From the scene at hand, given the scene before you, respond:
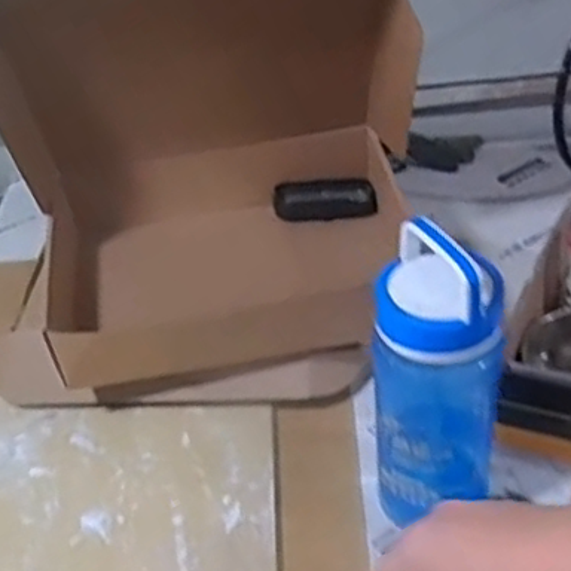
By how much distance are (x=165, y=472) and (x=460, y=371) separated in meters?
0.33

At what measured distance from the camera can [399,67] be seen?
84.4cm

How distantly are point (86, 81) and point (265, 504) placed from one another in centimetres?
44.3

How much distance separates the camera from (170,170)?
3.214 feet

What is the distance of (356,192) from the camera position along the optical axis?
1014mm

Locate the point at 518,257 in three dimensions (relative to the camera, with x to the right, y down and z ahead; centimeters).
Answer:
(28.9, -3.1, 106.1)

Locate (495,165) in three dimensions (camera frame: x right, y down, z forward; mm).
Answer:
(302, -167, 1244)

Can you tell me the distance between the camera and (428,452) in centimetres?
68.8

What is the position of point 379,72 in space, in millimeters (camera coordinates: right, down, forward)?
(93, -205, 861)

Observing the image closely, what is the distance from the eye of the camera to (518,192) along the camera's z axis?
1184 millimetres

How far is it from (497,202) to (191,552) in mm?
661

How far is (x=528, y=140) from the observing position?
127.6 cm

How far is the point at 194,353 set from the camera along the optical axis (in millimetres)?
811

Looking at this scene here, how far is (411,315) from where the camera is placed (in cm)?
61.8

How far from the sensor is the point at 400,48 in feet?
2.70
